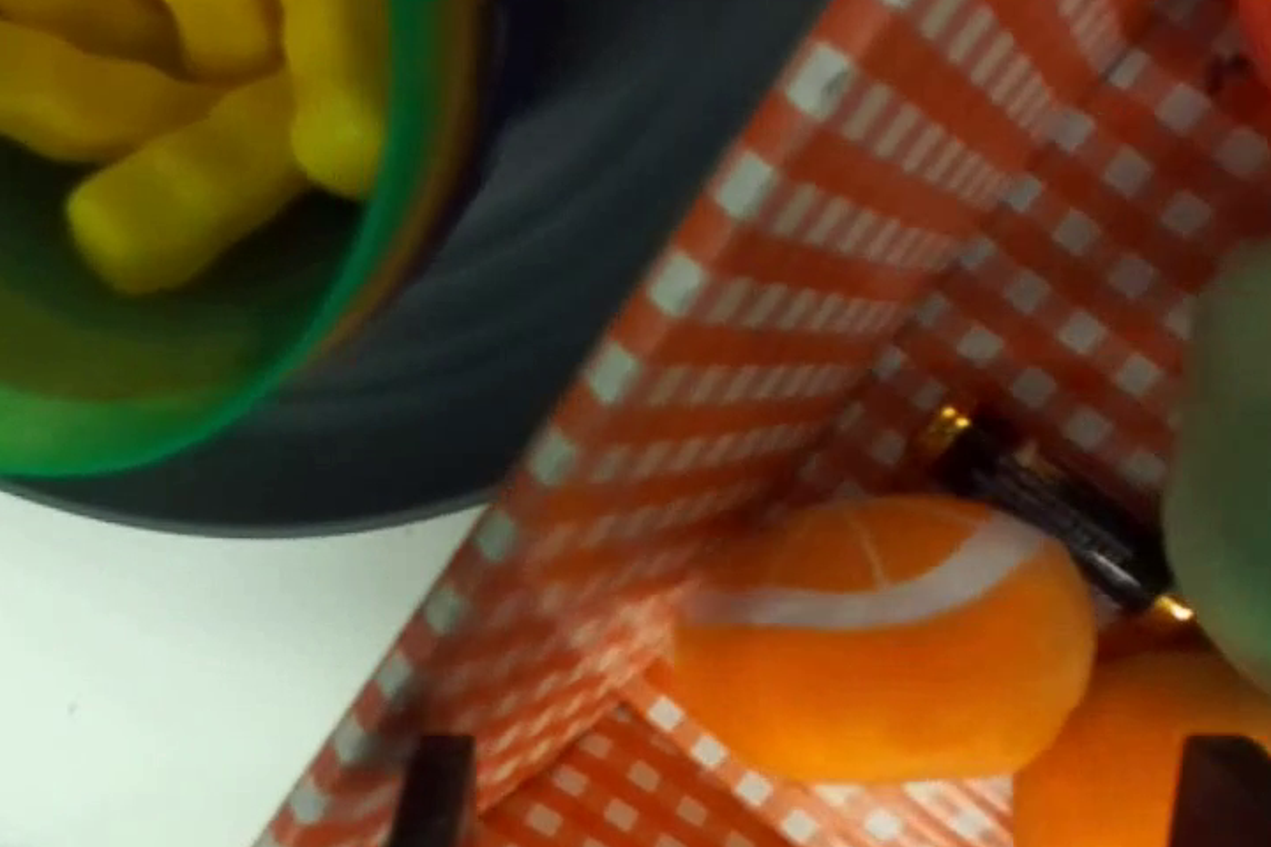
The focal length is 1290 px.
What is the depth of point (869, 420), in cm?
21.3
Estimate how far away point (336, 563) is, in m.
0.25
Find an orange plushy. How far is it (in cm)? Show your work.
Pixel: (887, 623)
Edges: (675, 638), (1093, 638)
Span in pixels = 1093 - 675 = 418 px
Real span ≈ 5.9 cm
Depth = focal length × real span / span in pixels = 1290 × 5.9 / 418 = 18.2 cm
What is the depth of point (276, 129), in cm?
14.8
